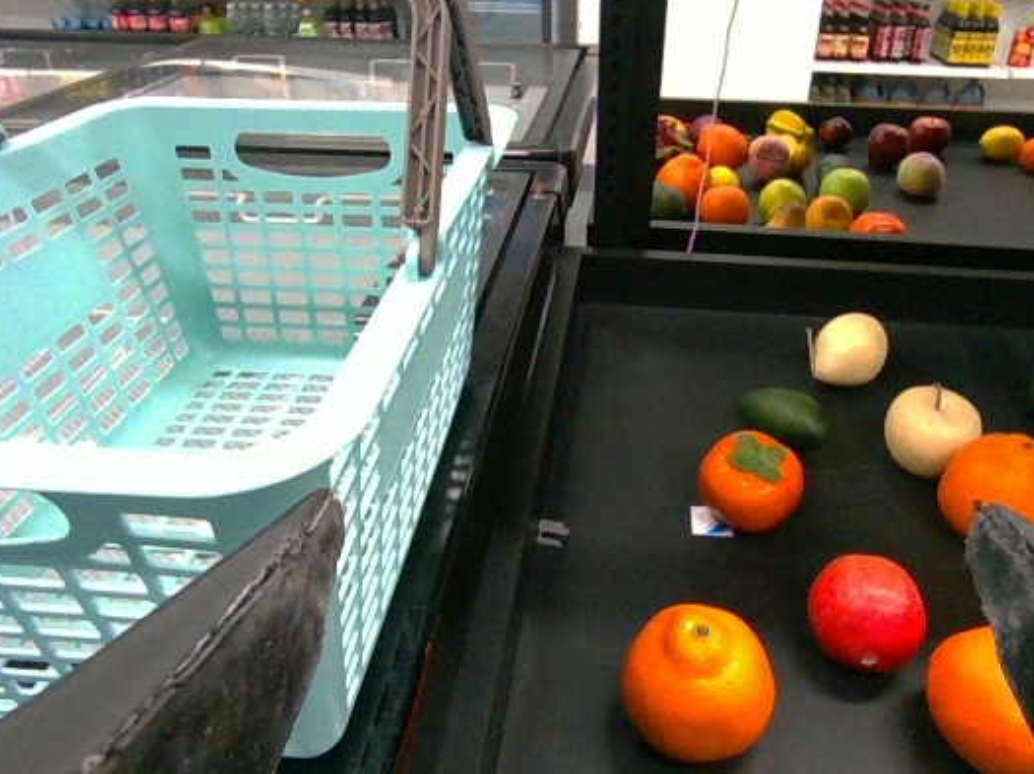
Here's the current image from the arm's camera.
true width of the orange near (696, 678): 9.3 cm
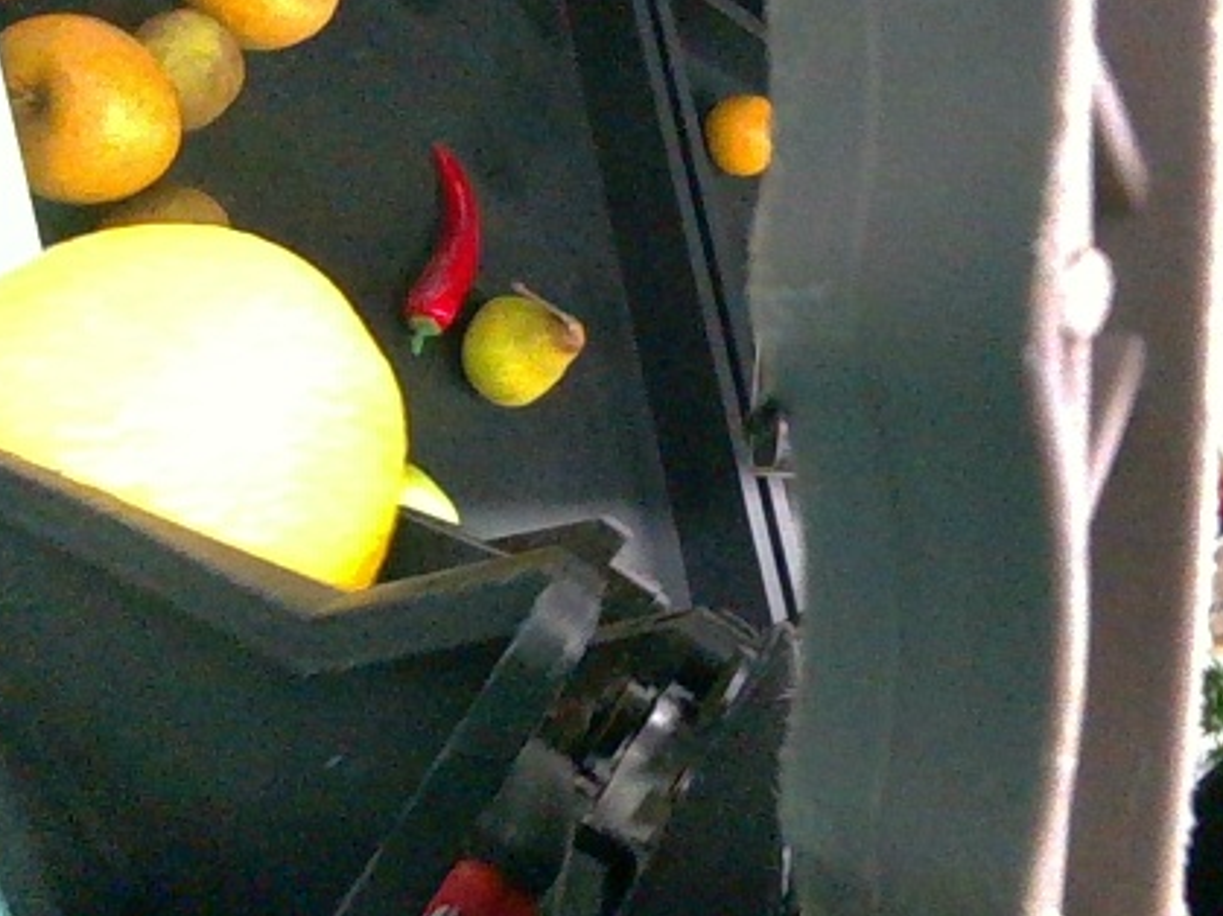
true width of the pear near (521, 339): 6.4 cm
